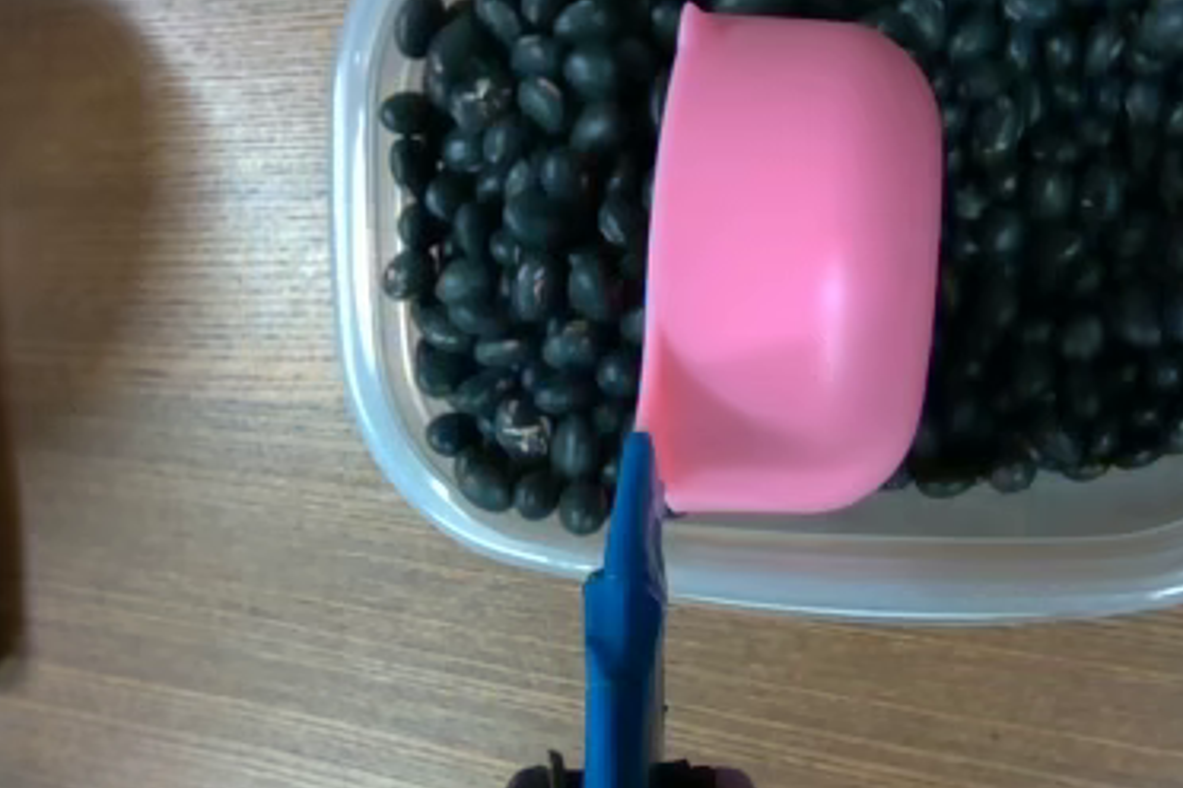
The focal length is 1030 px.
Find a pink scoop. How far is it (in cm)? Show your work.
Pixel: (799, 154)
Endpoints: (651, 256), (937, 277)
Size in the image = sqrt((937 - 651)**2 + (277 - 256)**2) = 287 px
Physical size ~ 3.6 cm
Distance from the camera = focal length * physical size / size in the image = 1030 * 3.6 / 287 = 12.9 cm
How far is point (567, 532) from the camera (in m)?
0.17
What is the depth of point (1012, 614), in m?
0.15
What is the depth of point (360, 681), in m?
0.27
